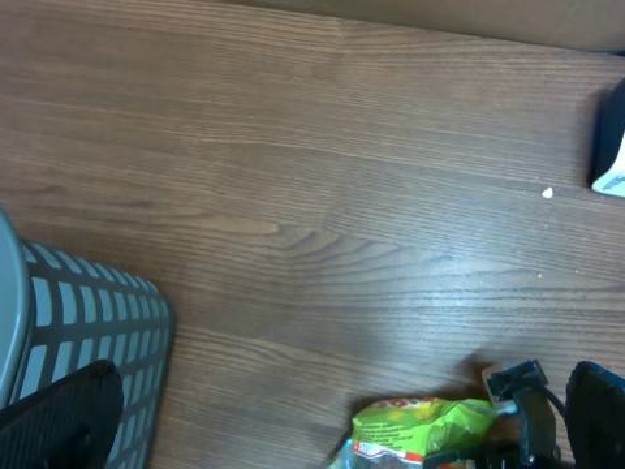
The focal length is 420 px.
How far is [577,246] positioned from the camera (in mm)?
425

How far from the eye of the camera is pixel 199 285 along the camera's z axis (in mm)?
463

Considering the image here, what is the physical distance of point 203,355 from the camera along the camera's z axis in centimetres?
45.1

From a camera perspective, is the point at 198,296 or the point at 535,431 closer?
the point at 535,431

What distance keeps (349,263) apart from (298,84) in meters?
0.215

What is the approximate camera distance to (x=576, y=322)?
16.29 inches

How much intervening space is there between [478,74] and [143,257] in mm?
425

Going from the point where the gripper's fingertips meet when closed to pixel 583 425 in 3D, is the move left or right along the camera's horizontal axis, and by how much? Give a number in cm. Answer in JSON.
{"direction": "right", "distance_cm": 4.9}

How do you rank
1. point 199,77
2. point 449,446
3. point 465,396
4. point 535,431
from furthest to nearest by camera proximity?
point 199,77, point 465,396, point 449,446, point 535,431

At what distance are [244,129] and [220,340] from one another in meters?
0.234

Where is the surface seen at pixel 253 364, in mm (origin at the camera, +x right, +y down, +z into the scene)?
(-61, 135, 444)

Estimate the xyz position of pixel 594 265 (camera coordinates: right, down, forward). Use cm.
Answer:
(29.4, 3.2, 42.0)

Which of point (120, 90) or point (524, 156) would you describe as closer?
point (524, 156)

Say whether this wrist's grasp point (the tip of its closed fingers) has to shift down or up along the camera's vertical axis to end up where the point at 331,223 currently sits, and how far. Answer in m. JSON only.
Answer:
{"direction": "up", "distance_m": 0.046}

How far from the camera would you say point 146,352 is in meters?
0.364

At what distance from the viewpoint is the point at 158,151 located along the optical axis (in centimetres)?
49.3

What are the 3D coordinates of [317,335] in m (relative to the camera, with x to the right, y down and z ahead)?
(0.005, 0.105, 0.441)

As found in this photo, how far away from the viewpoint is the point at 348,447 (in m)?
0.404

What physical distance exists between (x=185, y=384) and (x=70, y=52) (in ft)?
1.368

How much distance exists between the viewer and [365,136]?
47.0 centimetres

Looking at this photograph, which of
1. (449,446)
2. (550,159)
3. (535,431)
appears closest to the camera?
(535,431)

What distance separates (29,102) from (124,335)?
1.205 feet

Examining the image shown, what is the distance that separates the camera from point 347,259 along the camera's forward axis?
450mm

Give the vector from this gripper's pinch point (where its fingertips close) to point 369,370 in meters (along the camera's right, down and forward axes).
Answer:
(0.053, 0.105, 0.334)

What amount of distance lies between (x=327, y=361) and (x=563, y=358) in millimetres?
239

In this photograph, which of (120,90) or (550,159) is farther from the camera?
(120,90)

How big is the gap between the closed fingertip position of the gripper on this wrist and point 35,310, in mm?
180
